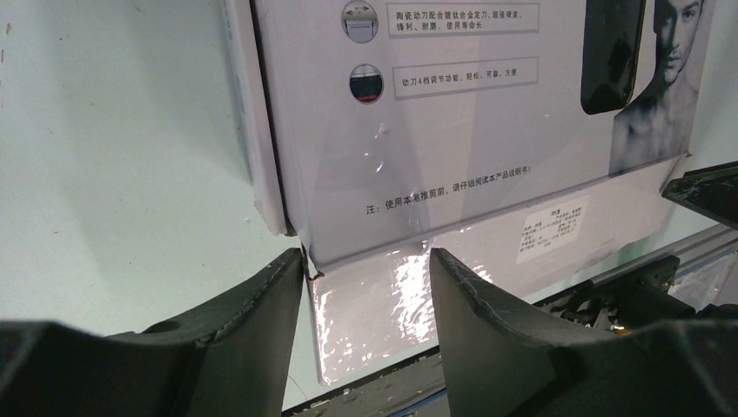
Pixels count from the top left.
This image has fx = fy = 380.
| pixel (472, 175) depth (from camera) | 15.2 centimetres |
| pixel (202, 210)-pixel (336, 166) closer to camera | pixel (336, 166) |
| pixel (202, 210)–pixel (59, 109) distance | 7.7 centimetres |
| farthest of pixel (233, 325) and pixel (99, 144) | pixel (99, 144) |
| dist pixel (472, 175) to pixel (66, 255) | 20.1 centimetres |
